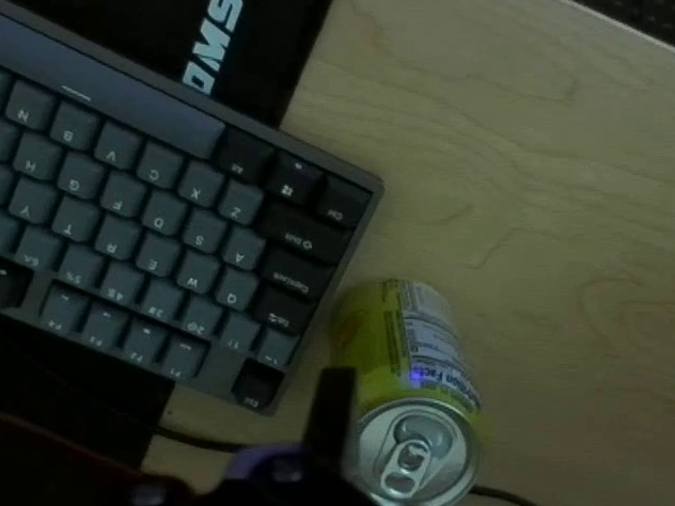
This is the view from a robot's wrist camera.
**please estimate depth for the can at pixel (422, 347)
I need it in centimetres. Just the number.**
32.5

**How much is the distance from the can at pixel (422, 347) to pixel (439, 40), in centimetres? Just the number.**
15.2

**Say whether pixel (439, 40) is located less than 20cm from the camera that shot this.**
No.

